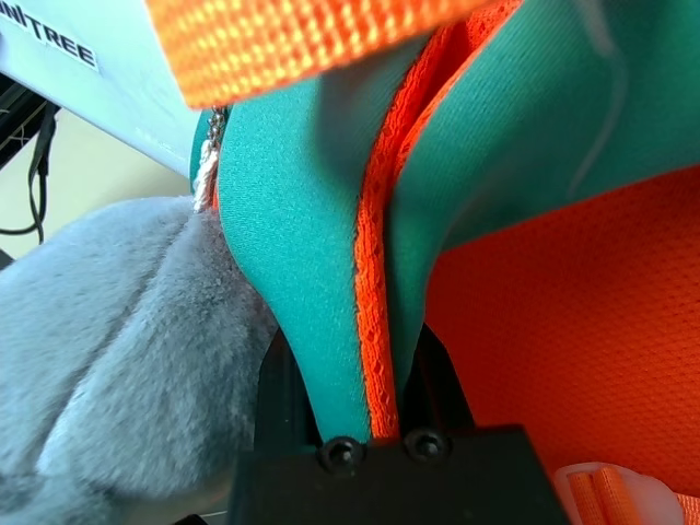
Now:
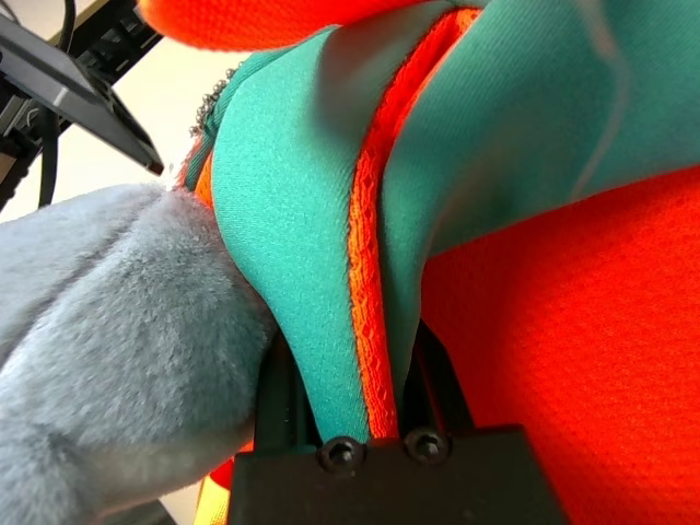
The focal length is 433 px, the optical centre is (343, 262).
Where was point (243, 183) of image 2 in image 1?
moved
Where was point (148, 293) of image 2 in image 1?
moved
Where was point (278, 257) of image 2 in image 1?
moved
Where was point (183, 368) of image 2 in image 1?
moved
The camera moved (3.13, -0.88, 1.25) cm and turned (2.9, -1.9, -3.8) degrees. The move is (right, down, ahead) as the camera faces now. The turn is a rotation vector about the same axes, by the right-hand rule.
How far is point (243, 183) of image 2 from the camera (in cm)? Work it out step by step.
In image 1: it moved, so can't triangulate
Depth by eye ≈ 7.6 cm
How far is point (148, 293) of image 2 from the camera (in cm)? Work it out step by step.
In image 1: it moved, so can't triangulate
Depth by eye ≈ 7.9 cm
